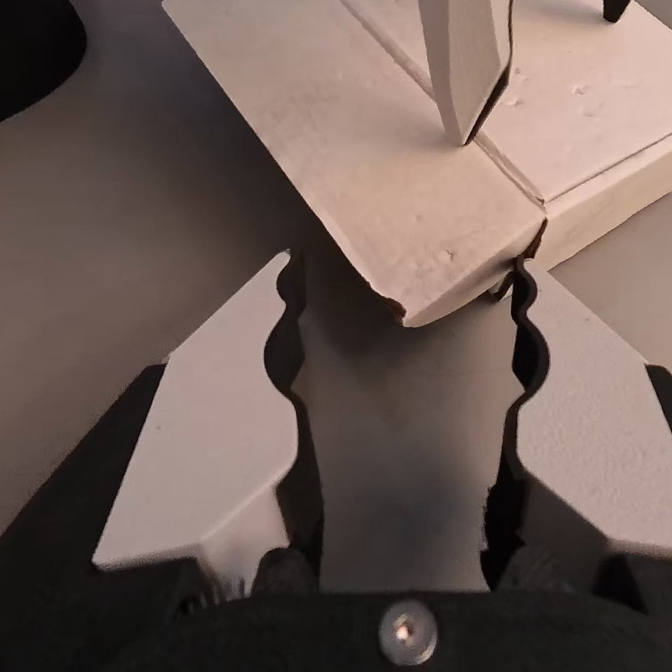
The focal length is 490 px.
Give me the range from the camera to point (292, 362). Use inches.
Seen from the camera, point (292, 362) lies at a depth of 4.3 inches.
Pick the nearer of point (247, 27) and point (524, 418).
Comparing point (247, 27) and point (524, 418), the smaller distance from the camera belongs to point (524, 418).
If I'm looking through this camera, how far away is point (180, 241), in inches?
From the lens, point (180, 241) is about 7.5 inches away.
